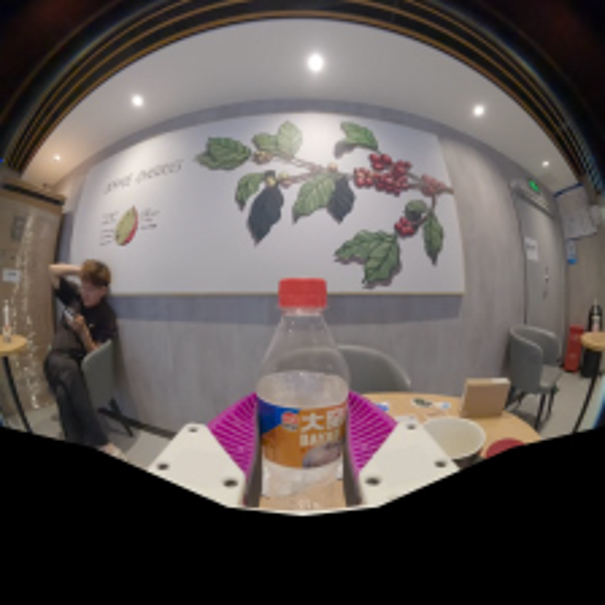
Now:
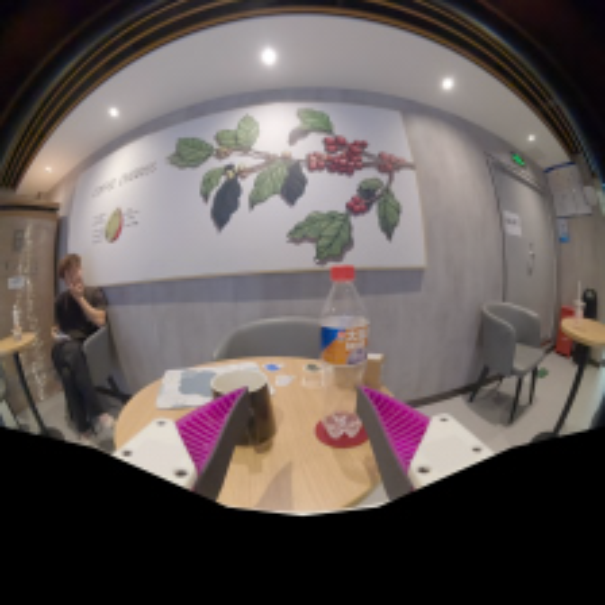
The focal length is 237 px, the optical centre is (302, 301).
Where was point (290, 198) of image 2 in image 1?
[338, 214]
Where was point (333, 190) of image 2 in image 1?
[381, 209]
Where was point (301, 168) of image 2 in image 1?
[348, 183]
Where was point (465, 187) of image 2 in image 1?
[494, 213]
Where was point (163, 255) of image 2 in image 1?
[186, 265]
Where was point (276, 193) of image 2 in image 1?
[323, 207]
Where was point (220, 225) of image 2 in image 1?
[258, 237]
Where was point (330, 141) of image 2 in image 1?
[376, 158]
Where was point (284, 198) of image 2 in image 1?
[332, 213]
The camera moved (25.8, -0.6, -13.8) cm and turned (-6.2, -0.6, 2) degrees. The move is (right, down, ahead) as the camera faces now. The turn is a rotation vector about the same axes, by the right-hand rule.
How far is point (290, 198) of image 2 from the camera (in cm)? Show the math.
In image 1: (338, 214)
Lens distortion: too large to triangulate
Estimated depth ~ 130.8 cm
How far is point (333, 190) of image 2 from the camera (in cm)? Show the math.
In image 1: (381, 209)
Lens distortion: too large to triangulate
Estimated depth ~ 130.3 cm
